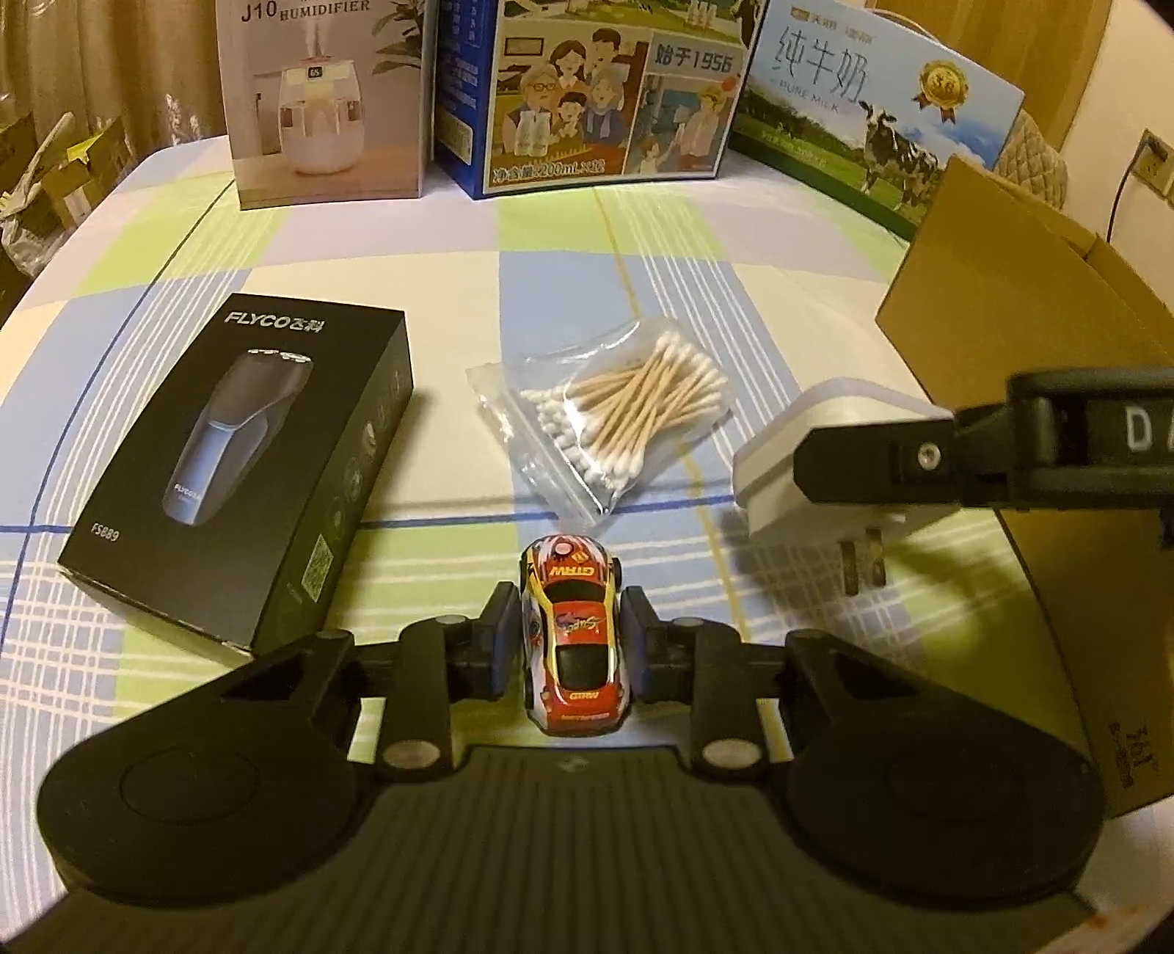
To find the black box at [221, 518] in a copy of this photo flipped top-to-bottom, should you look on the left or right?
=> Left
Which way, right or left, should you tell someone standing behind the camera and facing the same way to turn so the black box at [221, 518] is straight ahead?
=> Left
